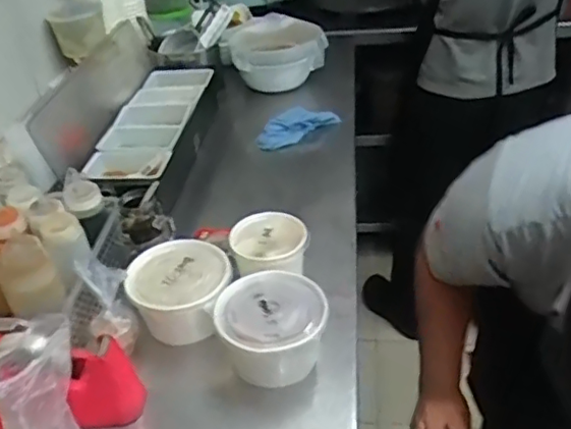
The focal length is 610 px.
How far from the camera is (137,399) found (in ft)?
2.365

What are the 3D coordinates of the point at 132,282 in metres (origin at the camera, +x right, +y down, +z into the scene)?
(-0.197, 0.088, 0.784)

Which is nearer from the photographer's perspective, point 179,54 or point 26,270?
point 26,270

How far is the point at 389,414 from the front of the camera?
1.556m

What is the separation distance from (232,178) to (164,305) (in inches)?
43.15

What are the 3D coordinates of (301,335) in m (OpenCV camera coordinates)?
(0.019, 0.144, 0.724)

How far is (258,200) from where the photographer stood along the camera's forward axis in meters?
1.861

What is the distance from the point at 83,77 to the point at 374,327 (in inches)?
51.74

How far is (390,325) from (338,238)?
115.2 cm

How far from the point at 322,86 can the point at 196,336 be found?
2.477 feet

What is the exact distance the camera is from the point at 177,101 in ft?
3.940

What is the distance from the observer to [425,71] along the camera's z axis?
1.393 meters

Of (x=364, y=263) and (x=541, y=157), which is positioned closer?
(x=541, y=157)

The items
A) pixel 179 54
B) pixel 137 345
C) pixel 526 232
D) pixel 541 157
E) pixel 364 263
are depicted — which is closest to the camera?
pixel 526 232

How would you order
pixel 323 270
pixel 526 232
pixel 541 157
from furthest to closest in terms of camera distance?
pixel 323 270 → pixel 541 157 → pixel 526 232

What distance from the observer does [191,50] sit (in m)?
1.385

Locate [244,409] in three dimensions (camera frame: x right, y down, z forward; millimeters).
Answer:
(-50, 237, 740)

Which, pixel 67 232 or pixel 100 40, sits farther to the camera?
pixel 100 40

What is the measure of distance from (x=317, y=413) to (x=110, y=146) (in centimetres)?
63.0

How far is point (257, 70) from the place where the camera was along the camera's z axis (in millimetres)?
1374

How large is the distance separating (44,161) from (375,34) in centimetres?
113.9

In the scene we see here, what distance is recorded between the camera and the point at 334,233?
0.956 metres

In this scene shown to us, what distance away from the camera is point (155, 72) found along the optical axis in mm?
1339
